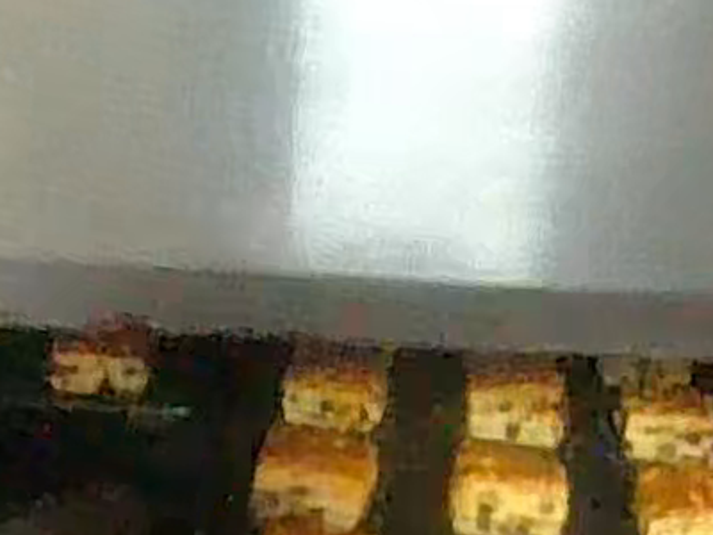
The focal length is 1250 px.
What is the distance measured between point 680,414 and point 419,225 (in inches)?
8.24

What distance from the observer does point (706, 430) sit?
758 millimetres

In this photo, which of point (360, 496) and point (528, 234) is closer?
point (360, 496)

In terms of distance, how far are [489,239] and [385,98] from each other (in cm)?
11.7

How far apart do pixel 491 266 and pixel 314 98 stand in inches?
6.38

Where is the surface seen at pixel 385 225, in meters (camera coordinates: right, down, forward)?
(0.020, -0.028, 0.831)

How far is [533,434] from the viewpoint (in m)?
0.761

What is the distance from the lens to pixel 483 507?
674mm

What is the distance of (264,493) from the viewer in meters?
0.679

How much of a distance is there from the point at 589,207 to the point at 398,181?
12.9 cm

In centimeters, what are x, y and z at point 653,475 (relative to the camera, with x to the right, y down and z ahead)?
(16.6, 11.6, 69.3)

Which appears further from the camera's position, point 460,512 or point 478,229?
point 478,229

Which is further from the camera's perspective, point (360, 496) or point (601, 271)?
point (601, 271)

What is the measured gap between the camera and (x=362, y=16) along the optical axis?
799 mm

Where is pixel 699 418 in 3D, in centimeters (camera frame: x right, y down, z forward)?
(21.2, 9.3, 76.7)

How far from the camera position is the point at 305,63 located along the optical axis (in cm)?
79.6

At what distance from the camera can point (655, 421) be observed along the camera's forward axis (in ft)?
2.520

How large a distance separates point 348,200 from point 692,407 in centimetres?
26.1

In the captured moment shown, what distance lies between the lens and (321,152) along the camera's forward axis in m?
0.814

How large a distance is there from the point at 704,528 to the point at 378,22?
1.212 ft

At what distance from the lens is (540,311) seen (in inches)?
33.03
